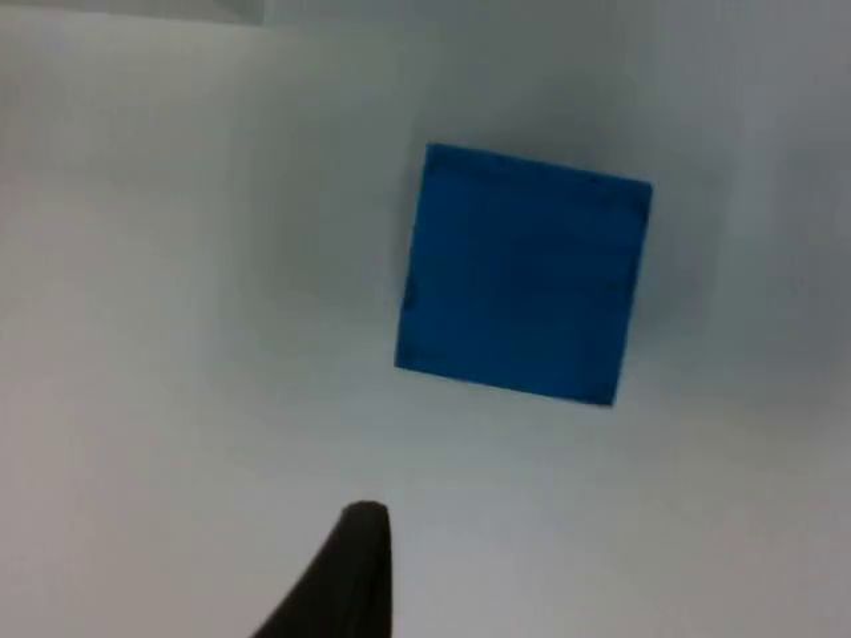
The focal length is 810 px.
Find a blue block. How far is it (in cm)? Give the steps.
Position in the image: (527, 246)
Edge pixels: (501, 387), (541, 163)
Span in the image = sqrt((541 - 501)^2 + (387 - 163)^2) = 228 px
True span: about 5.0 cm
Distance from the camera = focal length * true span / span in the image = 810 * 5.0 / 228 = 17.8 cm
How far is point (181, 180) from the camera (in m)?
0.225
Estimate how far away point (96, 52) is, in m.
0.223
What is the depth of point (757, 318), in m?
0.225
